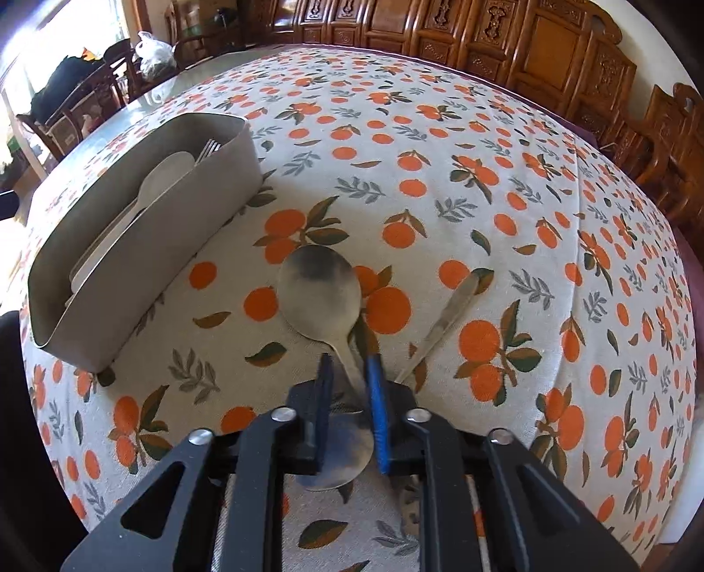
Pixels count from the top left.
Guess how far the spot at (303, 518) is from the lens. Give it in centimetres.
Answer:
around 9 centimetres
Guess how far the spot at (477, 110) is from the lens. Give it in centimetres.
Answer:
around 28 centimetres
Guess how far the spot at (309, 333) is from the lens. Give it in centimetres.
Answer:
around 14 centimetres
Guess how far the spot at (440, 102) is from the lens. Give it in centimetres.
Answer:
around 28 centimetres
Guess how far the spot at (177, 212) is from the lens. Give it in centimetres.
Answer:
around 13 centimetres
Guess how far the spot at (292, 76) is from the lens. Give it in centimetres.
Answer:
around 34 centimetres
